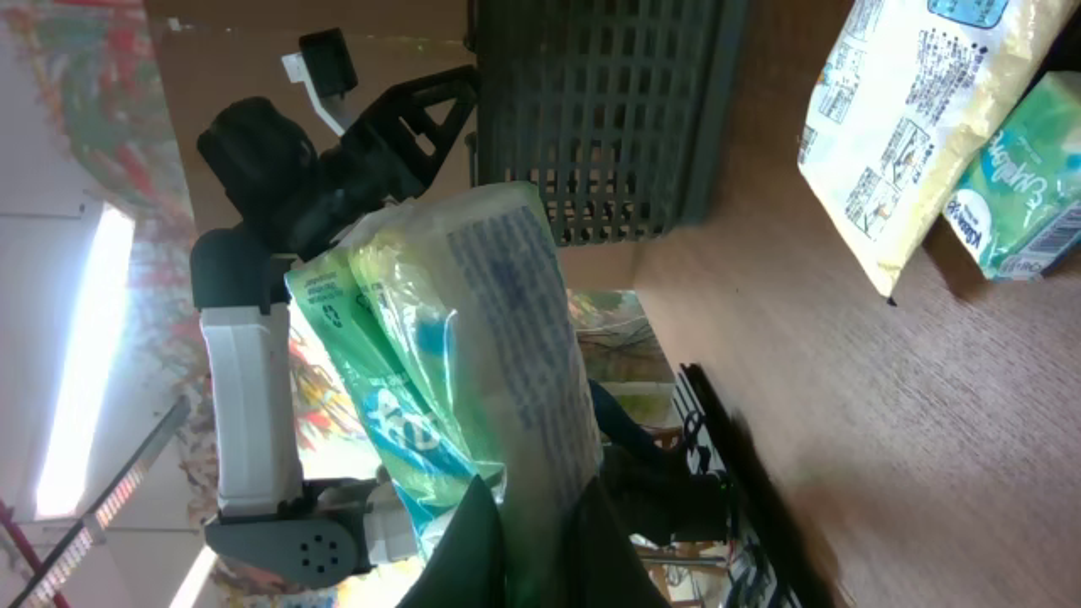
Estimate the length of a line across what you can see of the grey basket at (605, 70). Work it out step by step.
Actual size: about 27.6 cm
Opposite edges: (478, 122), (722, 122)
Size in the image = 722 - 478 = 244 px
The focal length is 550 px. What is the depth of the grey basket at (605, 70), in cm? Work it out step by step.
Depth = focal length * actual size / size in the image = 550 * 27.6 / 244 = 62.2 cm
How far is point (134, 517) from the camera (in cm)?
292.8
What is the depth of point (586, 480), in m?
0.09
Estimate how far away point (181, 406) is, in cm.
269.6
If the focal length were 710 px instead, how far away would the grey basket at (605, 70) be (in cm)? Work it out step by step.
Depth = focal length * actual size / size in the image = 710 * 27.6 / 244 = 80.3 cm
